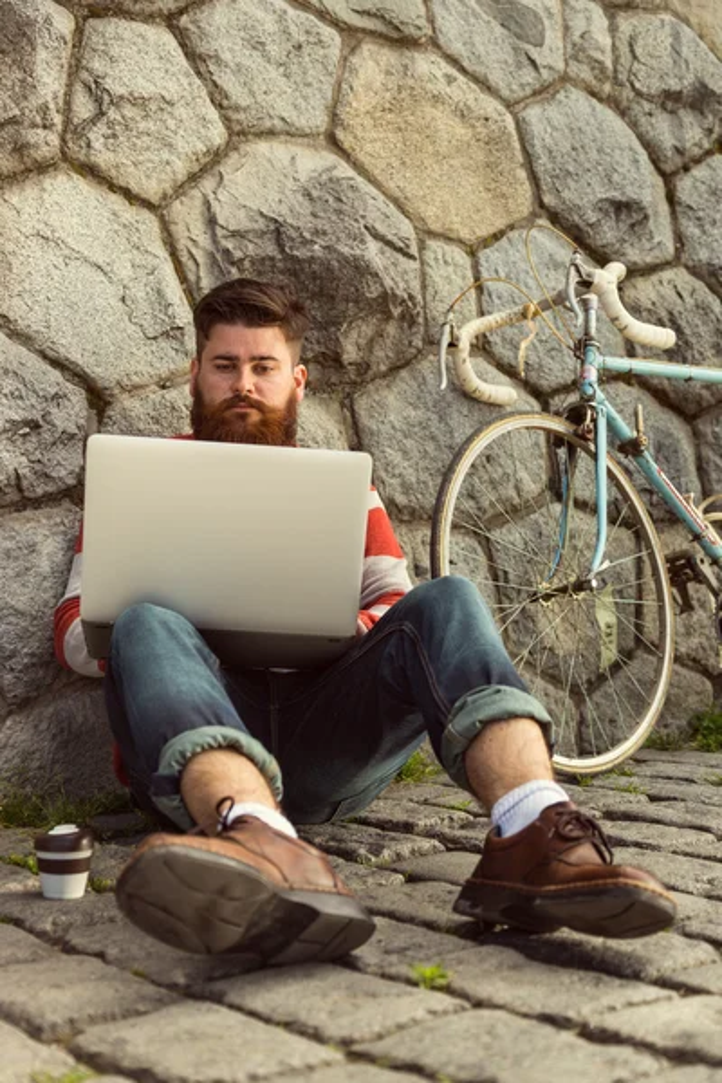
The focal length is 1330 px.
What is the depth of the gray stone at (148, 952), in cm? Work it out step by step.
Endpoints: (67, 939), (251, 971)
True span: about 22.3 cm
Span in the image = sqrt((251 - 67)^2 + (971 - 939)^2) = 187 px
Distance from the camera = focal length * true span / span in the image = 1330 * 22.3 / 187 = 158.6 cm
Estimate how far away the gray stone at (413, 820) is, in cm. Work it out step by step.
Endpoints: (364, 811), (472, 823)
True span: about 19.9 cm
Span in the image = sqrt((472 - 364)^2 + (823 - 811)^2) = 109 px
Distance from the camera = focal length * true span / span in the image = 1330 * 19.9 / 109 = 242.8 cm
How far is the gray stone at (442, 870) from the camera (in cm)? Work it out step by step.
Endpoints: (395, 864), (470, 873)
True span: about 11.9 cm
Span in the image = sqrt((470 - 395)^2 + (873 - 864)^2) = 76 px
Distance from the camera = focal length * true span / span in the image = 1330 * 11.9 / 76 = 208.2 cm
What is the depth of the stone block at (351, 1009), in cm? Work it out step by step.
Endpoints: (206, 991), (464, 1006)
True span: about 27.2 cm
Span in the image = sqrt((464 - 206)^2 + (1006 - 991)^2) = 258 px
Distance from the camera = focal length * true span / span in the image = 1330 * 27.2 / 258 = 140.2 cm
